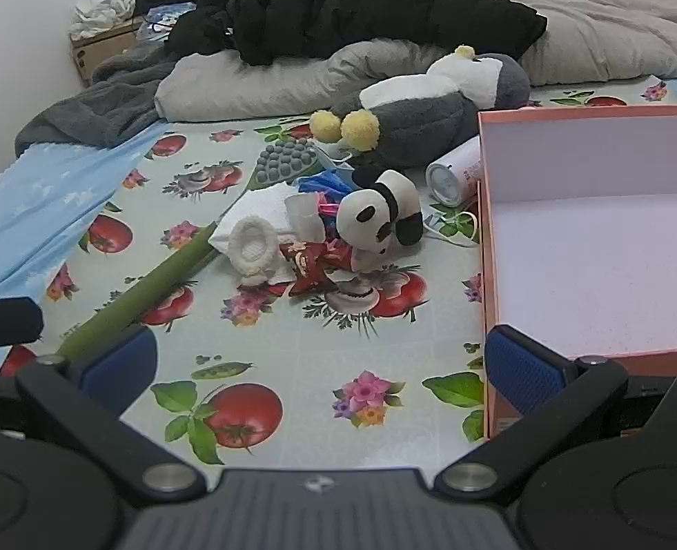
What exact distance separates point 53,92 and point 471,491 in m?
2.128

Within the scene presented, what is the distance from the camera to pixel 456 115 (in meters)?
0.622

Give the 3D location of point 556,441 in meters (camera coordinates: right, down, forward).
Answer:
(0.034, 0.027, 0.072)

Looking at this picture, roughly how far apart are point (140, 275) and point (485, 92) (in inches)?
20.10

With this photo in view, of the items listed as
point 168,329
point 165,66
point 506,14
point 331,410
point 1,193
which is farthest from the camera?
point 165,66

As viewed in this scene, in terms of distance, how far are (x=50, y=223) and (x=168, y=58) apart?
639 mm

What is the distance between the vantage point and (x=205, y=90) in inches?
35.77

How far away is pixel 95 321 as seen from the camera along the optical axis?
19.87 inches

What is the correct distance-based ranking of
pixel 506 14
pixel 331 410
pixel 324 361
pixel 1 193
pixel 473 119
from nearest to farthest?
pixel 331 410
pixel 324 361
pixel 473 119
pixel 506 14
pixel 1 193

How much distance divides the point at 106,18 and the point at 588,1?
177.4 cm

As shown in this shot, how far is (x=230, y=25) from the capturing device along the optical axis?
932mm

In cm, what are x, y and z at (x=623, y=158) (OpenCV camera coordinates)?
(33.1, -12.5, 51.5)

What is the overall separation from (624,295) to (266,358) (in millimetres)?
347

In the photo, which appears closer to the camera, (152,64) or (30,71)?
(152,64)

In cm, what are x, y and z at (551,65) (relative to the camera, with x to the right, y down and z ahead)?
(36.4, -34.4, 76.0)

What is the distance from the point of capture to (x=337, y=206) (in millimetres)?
556

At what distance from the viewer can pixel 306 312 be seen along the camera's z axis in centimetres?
51.5

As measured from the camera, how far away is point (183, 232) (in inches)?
25.79

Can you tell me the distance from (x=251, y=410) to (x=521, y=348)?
348 millimetres

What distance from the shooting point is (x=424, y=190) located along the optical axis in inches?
25.10

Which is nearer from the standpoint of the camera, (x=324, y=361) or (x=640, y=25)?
(x=324, y=361)

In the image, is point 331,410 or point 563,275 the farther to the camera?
point 563,275

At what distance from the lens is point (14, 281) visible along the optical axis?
0.608m
